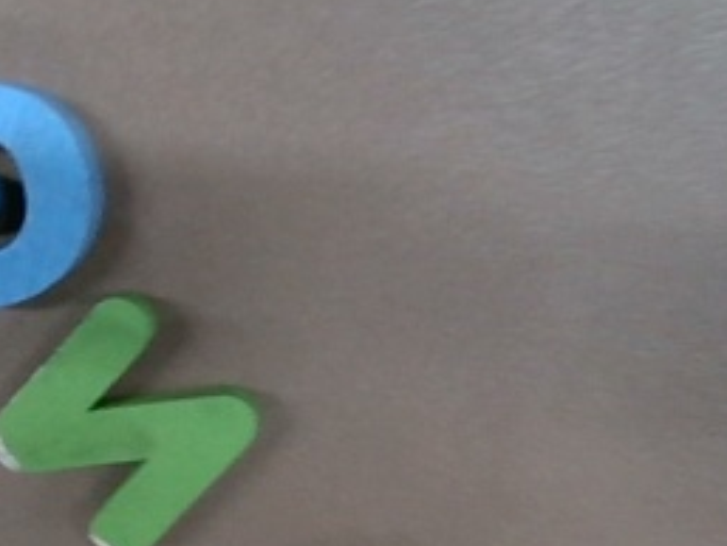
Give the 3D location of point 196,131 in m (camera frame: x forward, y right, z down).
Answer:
(0.156, -0.024, -0.020)

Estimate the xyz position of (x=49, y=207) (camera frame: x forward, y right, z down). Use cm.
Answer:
(14.9, -4.3, -0.9)

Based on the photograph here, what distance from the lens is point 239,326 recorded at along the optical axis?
160 millimetres

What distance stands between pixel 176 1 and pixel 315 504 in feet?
0.250

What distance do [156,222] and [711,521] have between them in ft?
0.308

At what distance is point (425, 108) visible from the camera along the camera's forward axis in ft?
0.516

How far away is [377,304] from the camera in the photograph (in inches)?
6.32

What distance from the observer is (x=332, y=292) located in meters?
0.160

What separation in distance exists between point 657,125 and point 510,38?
0.024 m

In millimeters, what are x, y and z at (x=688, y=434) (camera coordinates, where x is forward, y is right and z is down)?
(165, 48, 24)

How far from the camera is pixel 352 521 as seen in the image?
165 millimetres

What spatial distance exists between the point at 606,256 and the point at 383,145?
0.036m

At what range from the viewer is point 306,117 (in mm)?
157

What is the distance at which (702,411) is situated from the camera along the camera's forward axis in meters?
0.165

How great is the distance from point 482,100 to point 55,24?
0.061 m

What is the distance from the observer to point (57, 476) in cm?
16.2

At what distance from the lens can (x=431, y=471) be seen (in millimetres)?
164

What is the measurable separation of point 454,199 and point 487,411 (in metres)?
0.032
